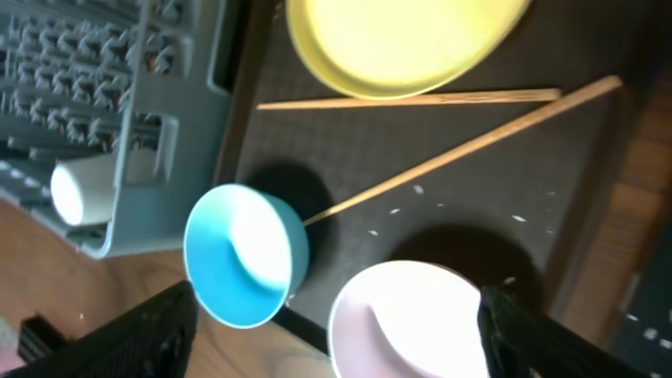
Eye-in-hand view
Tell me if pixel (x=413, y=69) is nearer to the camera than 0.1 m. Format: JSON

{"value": false}

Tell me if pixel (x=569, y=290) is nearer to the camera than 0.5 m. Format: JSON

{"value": true}

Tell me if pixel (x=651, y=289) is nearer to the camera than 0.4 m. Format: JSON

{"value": true}

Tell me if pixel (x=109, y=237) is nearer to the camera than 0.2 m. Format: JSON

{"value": false}

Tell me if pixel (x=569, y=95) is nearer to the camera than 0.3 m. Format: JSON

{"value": true}

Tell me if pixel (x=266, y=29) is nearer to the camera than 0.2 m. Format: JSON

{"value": false}

